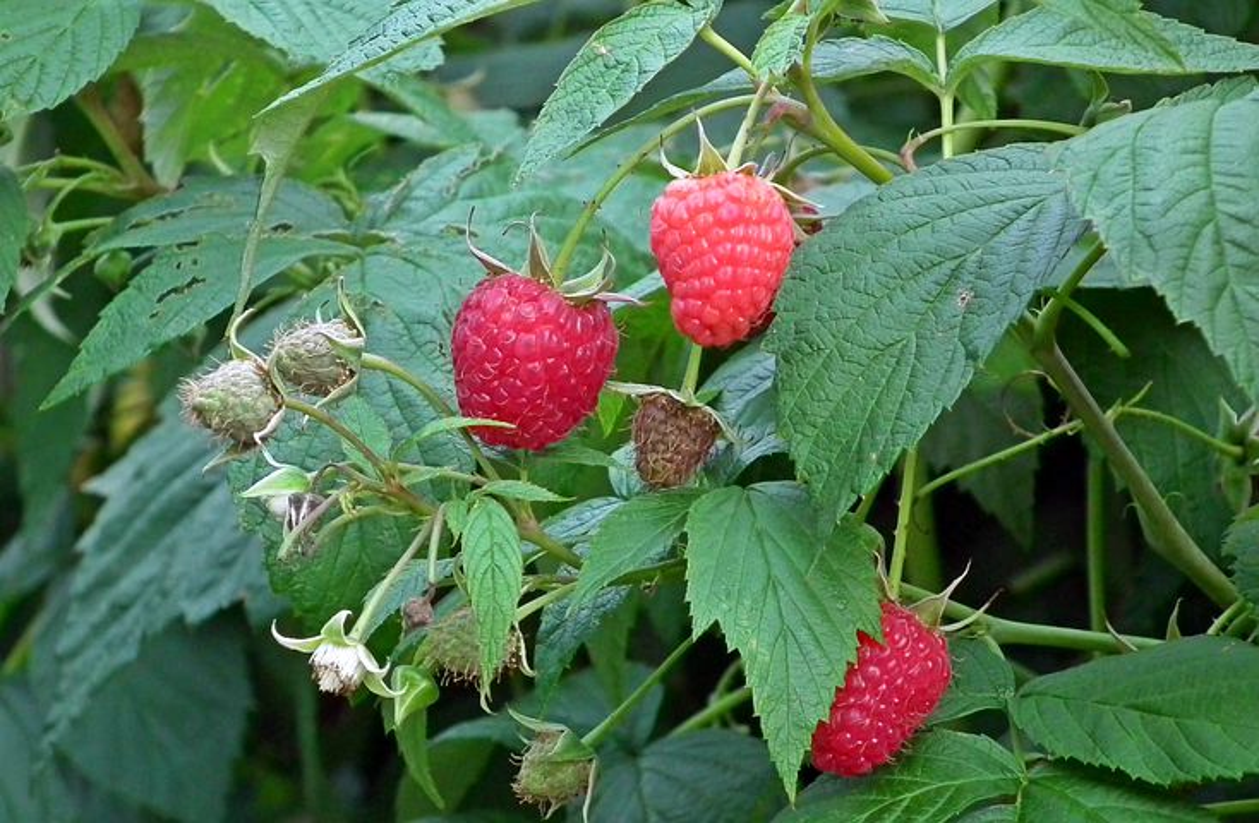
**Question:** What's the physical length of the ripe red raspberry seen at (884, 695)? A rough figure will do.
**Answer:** 2 cm.

